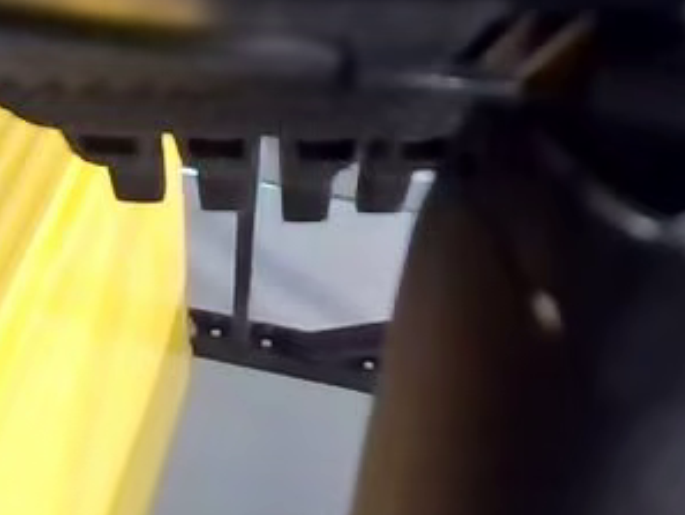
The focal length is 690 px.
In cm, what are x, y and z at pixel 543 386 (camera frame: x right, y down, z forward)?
(1.4, 0.9, 5.2)

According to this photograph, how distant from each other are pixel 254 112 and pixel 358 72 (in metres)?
0.013

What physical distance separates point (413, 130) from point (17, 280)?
190 millimetres

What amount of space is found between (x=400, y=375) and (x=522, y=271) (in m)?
0.018

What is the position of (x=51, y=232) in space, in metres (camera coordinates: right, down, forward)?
(-0.104, -0.009, 0.238)

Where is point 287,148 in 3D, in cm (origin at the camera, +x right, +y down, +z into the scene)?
(-0.9, -1.7, 10.5)

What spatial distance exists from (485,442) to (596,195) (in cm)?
2.1

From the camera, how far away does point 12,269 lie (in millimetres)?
217

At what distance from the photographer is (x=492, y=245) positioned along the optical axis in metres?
0.056

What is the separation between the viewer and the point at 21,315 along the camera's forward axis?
0.226 metres

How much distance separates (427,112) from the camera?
0.062m

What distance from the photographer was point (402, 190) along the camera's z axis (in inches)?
4.46

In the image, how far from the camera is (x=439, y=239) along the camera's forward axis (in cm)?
6.1

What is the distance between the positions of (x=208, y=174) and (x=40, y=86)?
57mm

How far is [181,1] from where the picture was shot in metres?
0.046

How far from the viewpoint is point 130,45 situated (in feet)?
0.161

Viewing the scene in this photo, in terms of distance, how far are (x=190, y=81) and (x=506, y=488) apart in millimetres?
41

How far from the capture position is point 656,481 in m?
0.049
